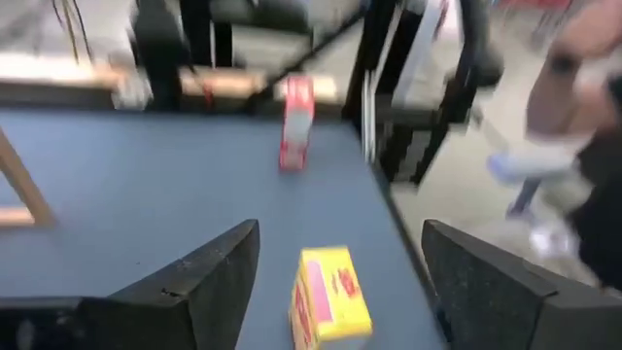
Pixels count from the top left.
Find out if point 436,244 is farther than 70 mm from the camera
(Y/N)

Y

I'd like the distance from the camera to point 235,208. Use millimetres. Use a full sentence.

The distance between the lens and point 235,208 is 453 mm.

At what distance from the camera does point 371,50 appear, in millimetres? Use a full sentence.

The camera is separated from point 371,50 by 556 mm.

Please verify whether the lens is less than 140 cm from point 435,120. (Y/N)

Y

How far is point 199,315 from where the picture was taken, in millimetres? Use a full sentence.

The distance from the camera to point 199,315 is 64 mm.

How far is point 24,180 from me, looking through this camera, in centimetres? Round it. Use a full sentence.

The depth of point 24,180 is 34 cm.

